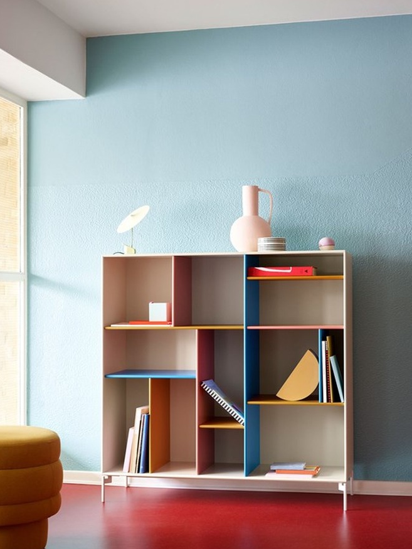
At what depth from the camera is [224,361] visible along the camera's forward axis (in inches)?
218

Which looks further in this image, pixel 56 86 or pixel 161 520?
pixel 56 86

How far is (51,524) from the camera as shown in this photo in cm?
460

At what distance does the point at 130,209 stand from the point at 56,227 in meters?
0.57

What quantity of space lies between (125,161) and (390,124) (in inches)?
70.5

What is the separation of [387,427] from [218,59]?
8.71 feet

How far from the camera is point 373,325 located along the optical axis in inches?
210

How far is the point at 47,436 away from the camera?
4.05m

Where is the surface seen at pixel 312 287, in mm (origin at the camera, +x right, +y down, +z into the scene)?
(685, 81, 5397)

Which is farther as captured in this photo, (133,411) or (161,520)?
(133,411)

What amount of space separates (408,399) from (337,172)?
1513 mm

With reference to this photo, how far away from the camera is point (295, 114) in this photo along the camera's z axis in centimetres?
551

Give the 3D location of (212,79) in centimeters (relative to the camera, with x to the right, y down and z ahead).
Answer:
(4, -131, 566)

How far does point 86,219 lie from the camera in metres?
5.86

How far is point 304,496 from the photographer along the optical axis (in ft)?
17.3

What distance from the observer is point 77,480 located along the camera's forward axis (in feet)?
18.9

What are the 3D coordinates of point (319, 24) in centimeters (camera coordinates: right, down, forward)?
(74, -162, 551)

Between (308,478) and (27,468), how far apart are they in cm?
180

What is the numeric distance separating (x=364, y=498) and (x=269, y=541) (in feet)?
3.77

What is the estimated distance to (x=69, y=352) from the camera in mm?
5856
